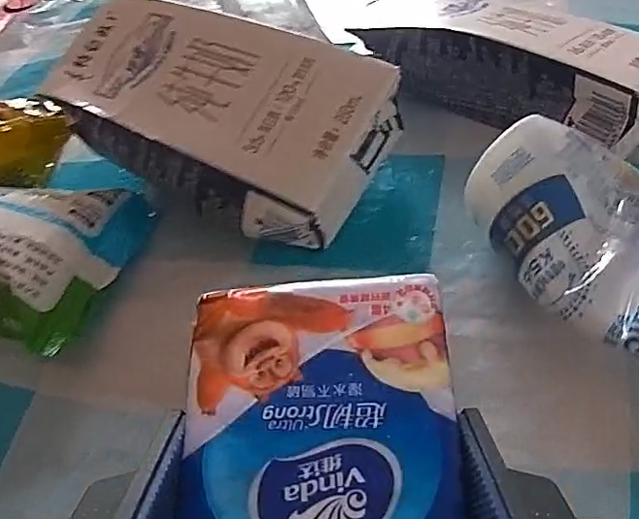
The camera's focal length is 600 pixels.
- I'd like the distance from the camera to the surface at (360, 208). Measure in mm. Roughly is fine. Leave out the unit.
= 199
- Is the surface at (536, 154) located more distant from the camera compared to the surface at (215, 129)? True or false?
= false
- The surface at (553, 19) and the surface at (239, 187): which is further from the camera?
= surface at (553, 19)
